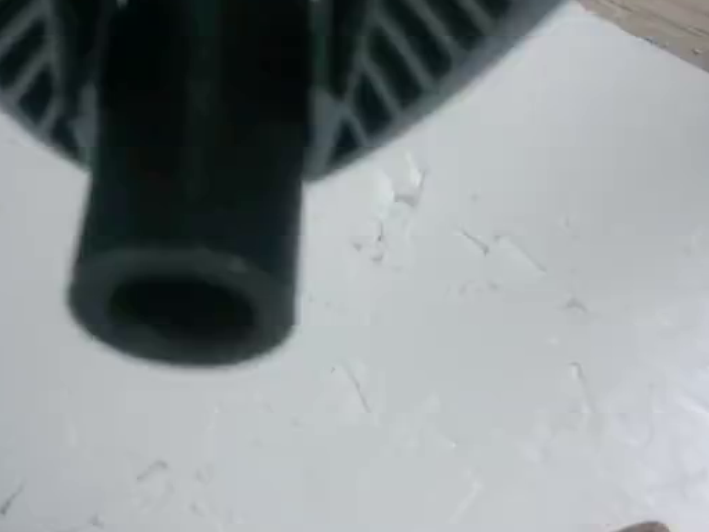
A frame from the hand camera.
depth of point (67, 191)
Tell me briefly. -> Maybe 9.6 inches.
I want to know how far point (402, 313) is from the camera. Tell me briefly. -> 9.9 inches.
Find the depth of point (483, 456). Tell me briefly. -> Roughly 10.0 inches from the viewpoint.
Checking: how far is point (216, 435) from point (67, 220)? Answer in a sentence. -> The distance is about 4.0 inches.
